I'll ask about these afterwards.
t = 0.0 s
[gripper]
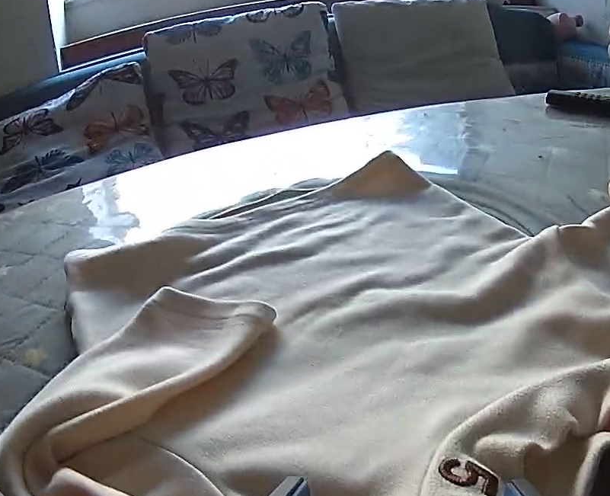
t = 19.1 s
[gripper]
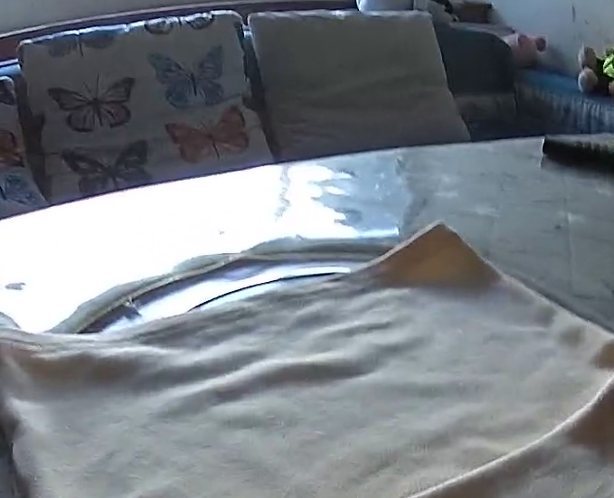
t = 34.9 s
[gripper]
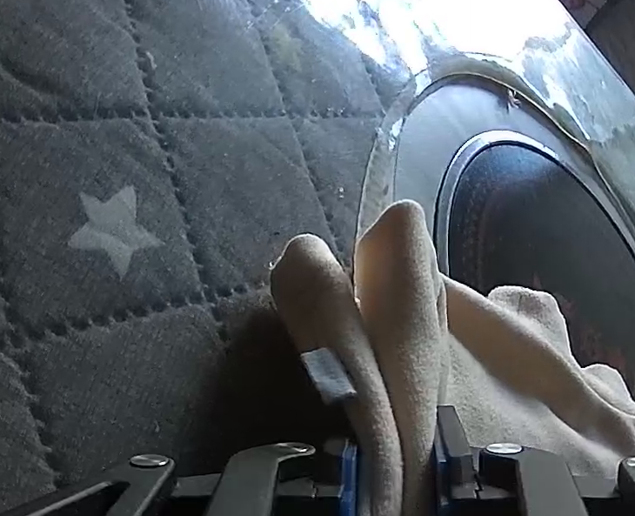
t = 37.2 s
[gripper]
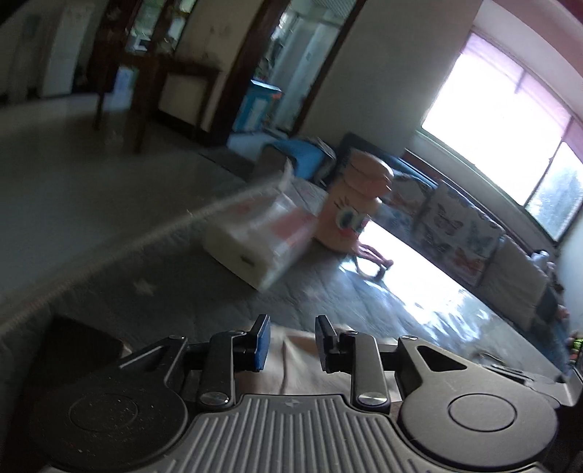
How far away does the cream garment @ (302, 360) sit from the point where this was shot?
222 mm, roughly.
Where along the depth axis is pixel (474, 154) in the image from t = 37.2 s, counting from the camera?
Looks like 2100 mm.
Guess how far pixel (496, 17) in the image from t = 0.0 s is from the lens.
It's 2026 mm away.
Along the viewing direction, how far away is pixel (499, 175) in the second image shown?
Approximately 607 mm.
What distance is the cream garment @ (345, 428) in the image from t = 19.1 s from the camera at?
It's 264 mm away.
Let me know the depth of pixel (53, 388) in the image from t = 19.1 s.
Its depth is about 282 mm.
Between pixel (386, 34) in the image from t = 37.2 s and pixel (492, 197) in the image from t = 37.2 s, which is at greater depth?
The farther one is pixel (492, 197) in the image from t = 37.2 s.
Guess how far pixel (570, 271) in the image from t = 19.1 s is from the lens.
Estimated at 409 mm.
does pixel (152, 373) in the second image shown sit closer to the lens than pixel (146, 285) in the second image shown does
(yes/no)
yes
